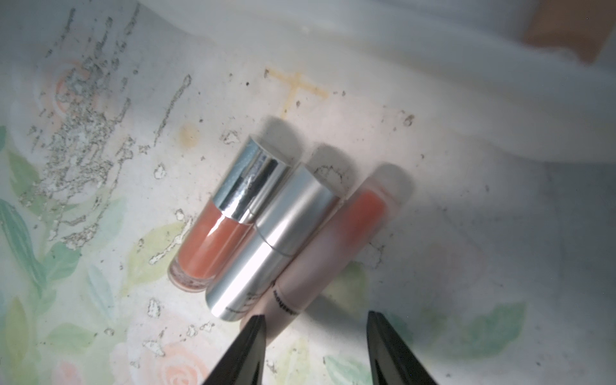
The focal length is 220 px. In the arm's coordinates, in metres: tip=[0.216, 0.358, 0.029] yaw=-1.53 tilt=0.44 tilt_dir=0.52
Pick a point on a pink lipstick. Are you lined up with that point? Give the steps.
Pink lipstick: at (333, 246)
Spot straight below the gripper: (319, 301)
Error right in the image ≈ 0.008 m
Error up in the image ≈ 0.032 m
Image right, in the arm's axes = (cos(yaw), sin(yaw)) = (cos(-1.53), sin(-1.53)) = (0.041, -0.999)
Image up, in the arm's axes = (-sin(yaw), cos(yaw)) = (0.999, 0.041)
Move = error right × image right + error up × image up = 0.008 × (0.041, -0.999) + 0.032 × (0.999, 0.041) = (0.032, -0.007) m
Goal = tip + move = (0.216, 0.358) + (0.032, -0.007) = (0.248, 0.351) m
Distance to move = √(0.032² + (-0.007)²) = 0.033 m
Lined up (within 0.02 m)? 0.033 ≥ 0.02, so no
